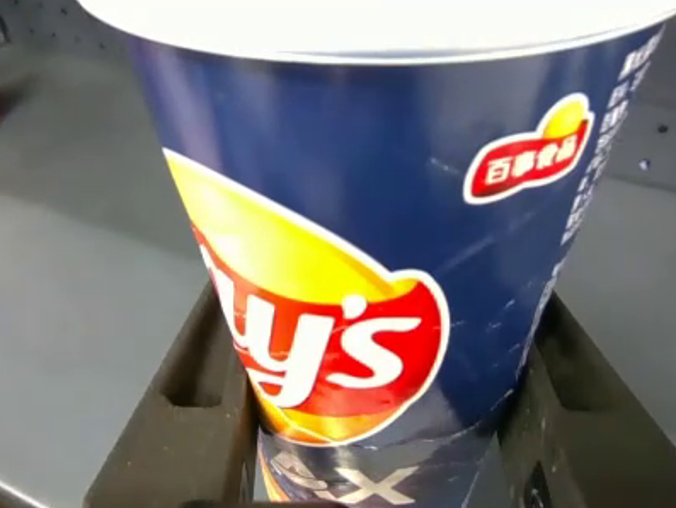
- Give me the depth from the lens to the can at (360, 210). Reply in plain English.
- The range from the camera to the can at (360, 210) is 0.052 m.
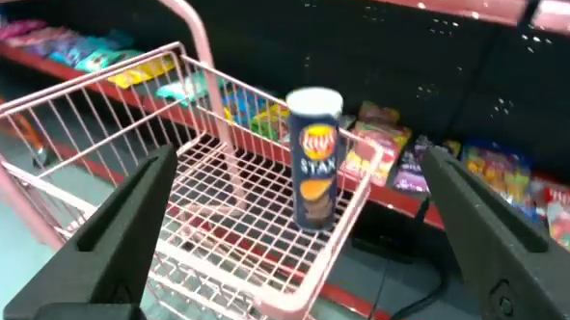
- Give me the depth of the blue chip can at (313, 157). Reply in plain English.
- The range from the camera to the blue chip can at (313, 157) is 0.400 m.
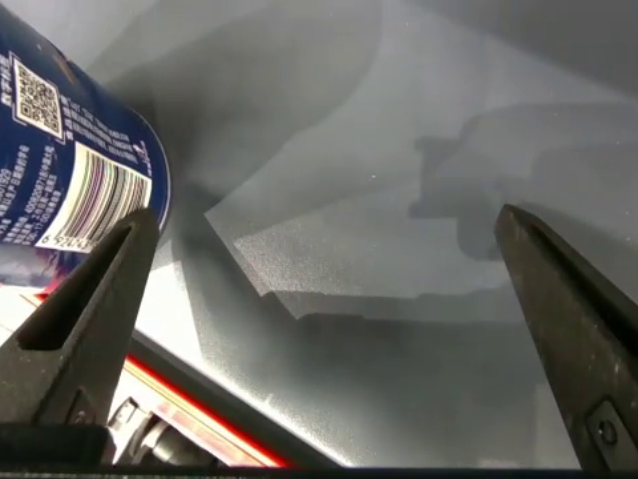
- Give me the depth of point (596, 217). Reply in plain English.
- The range from the camera to point (596, 217) is 0.136 m.
